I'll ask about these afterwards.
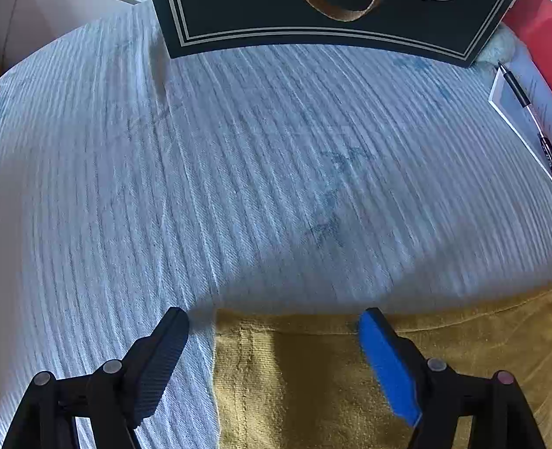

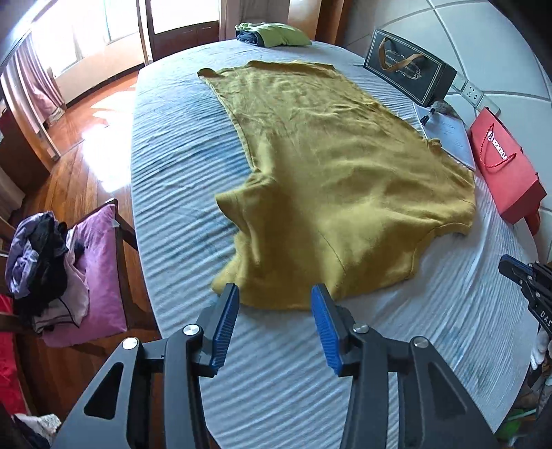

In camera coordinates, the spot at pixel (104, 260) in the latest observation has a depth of forty-five centimetres.
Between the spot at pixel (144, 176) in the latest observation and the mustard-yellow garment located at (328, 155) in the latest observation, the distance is twenty-four centimetres.
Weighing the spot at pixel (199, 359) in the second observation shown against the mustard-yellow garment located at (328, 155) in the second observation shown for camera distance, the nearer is the spot at pixel (199, 359) in the second observation shown.
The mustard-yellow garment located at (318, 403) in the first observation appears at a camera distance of ten centimetres.
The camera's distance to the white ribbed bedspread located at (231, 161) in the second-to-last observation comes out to fourteen centimetres.
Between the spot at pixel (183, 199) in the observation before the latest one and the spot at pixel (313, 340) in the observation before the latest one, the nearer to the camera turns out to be the spot at pixel (313, 340) in the observation before the latest one.
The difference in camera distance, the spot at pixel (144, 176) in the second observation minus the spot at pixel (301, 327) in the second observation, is six centimetres.
